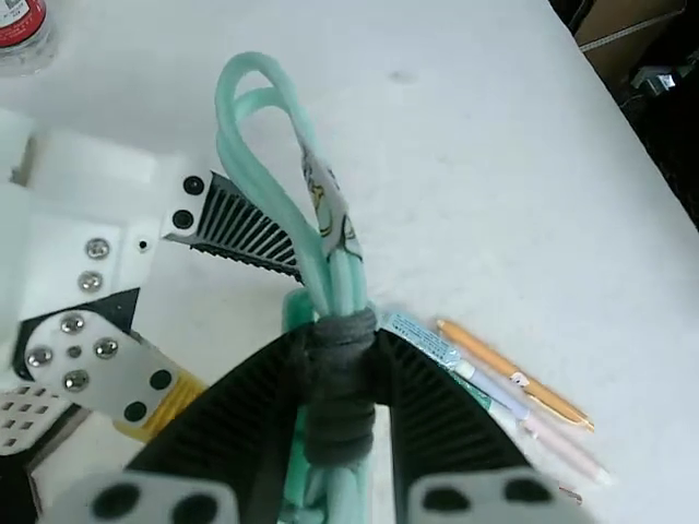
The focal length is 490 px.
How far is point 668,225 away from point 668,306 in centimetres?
6.6

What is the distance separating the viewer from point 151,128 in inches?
12.87

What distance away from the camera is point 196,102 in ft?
1.105

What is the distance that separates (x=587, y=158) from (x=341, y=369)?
34.9 centimetres

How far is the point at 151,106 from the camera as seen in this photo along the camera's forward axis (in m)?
0.330

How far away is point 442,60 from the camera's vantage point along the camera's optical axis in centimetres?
38.6

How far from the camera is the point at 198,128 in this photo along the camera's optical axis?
334 millimetres

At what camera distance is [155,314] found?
0.305m

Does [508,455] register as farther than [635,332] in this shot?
No

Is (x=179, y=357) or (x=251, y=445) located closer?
(x=251, y=445)

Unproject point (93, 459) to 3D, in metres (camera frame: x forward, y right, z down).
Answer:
(0.284, -0.154, 0.113)

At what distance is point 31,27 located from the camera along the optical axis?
1.035ft

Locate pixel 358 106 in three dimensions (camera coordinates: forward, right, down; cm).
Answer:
(36.3, -0.1, -11.5)

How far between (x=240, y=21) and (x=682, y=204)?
1.236ft

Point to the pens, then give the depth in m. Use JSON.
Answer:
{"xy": [498, 367], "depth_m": 0.339}

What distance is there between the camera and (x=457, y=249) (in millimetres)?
358

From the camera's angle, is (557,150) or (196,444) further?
(557,150)

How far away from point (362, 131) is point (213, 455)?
0.304 meters
